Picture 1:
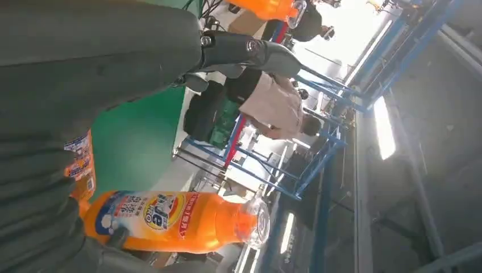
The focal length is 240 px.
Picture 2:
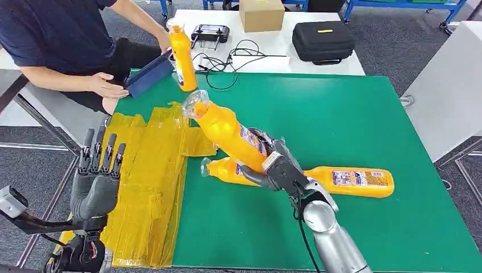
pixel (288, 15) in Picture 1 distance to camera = 64 cm
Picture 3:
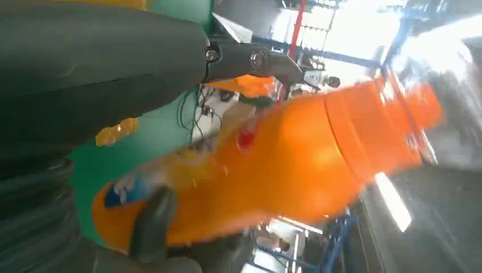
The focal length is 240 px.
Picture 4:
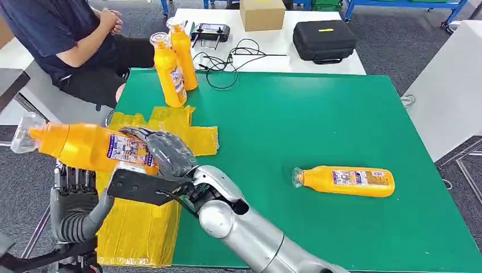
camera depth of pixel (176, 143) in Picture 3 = 90 cm
